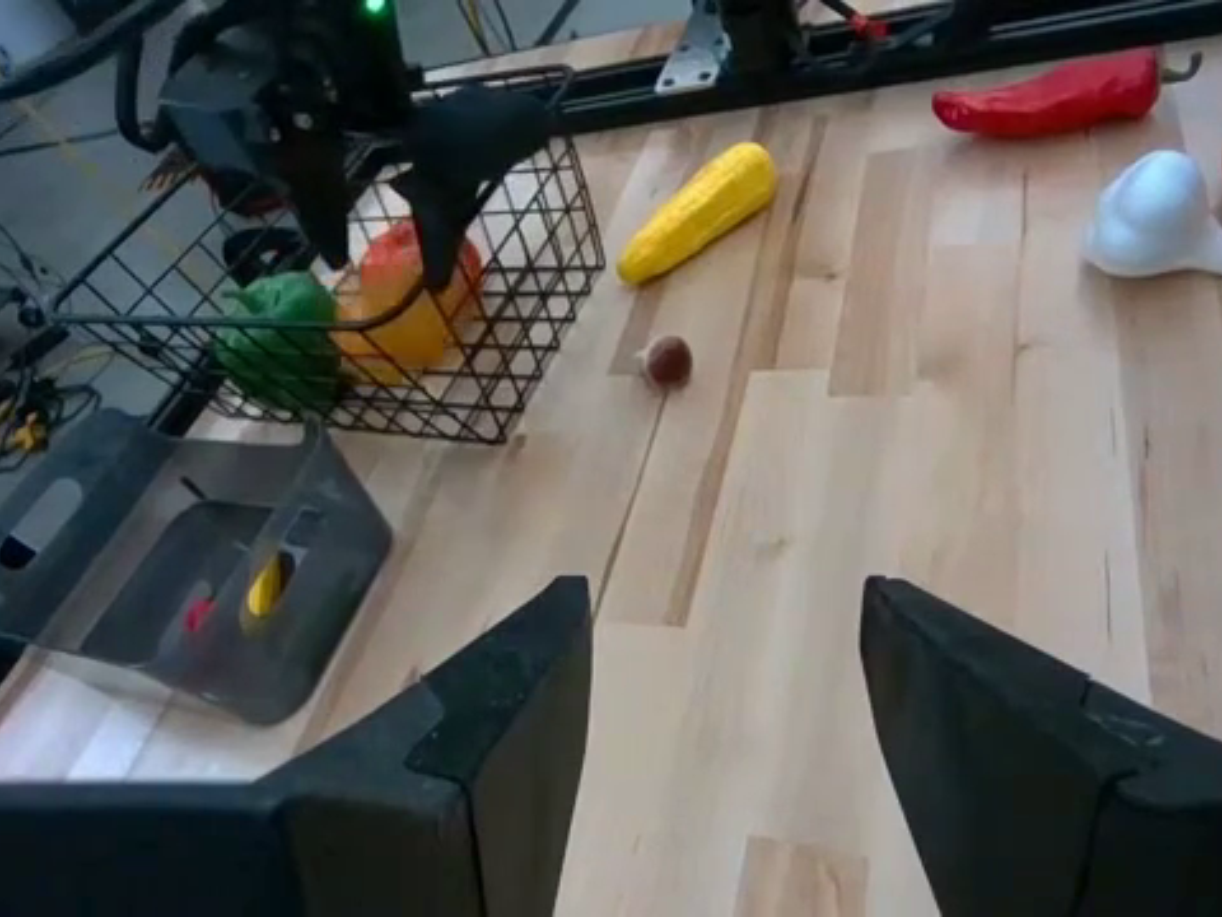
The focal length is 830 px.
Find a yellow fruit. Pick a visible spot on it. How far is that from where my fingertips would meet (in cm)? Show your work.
Where the fingertips would meet: pixel (730, 610), depth: about 11.0 cm
Yellow fruit: pixel (729, 192), depth: about 51.6 cm
Forward = object depth - fingertip depth = 51.6 - 11.0 = 40.6 cm
Right of the fingertips: about 3.7 cm
Down from the fingertips: about -19.0 cm
Distance = sqrt(forward^2 + right^2 + down^2) = sqrt(40.6^2 + 3.7^2 + (-19.0)^2) = 45.0 cm
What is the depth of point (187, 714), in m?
0.416
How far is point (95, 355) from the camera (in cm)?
249.3
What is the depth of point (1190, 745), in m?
0.063
